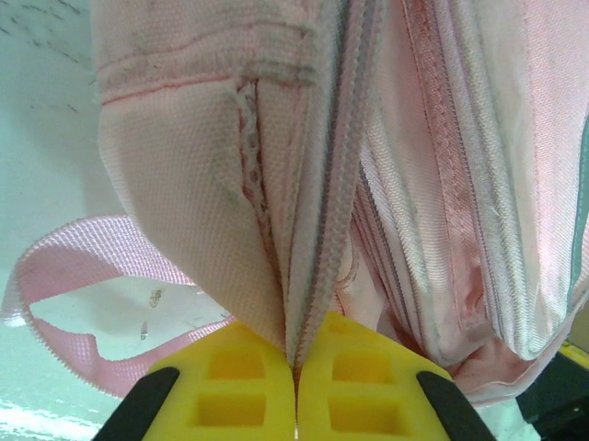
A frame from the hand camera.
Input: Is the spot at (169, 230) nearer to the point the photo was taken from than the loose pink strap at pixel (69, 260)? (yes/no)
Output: yes
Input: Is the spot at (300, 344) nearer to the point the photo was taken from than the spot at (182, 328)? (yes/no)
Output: yes
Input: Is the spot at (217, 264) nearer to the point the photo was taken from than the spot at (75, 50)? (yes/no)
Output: yes
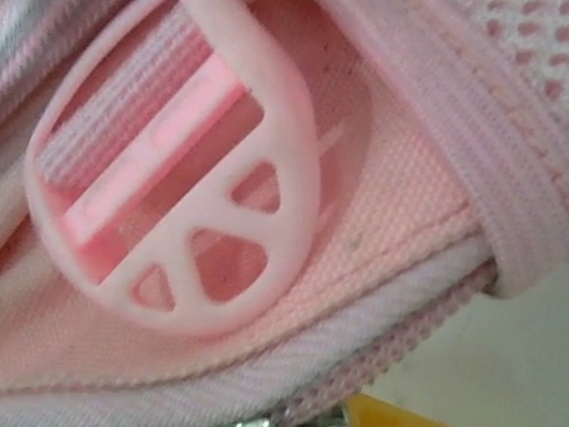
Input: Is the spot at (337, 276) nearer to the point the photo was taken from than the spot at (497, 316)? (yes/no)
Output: yes
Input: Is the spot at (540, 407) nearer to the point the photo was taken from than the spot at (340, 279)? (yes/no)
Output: no
